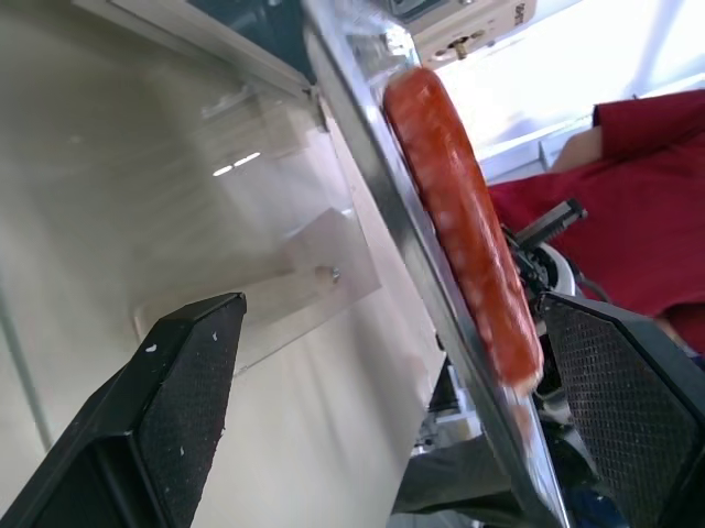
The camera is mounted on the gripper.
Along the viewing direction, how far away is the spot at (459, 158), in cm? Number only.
12.5
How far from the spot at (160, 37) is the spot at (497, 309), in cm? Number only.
19.1
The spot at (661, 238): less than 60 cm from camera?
No.
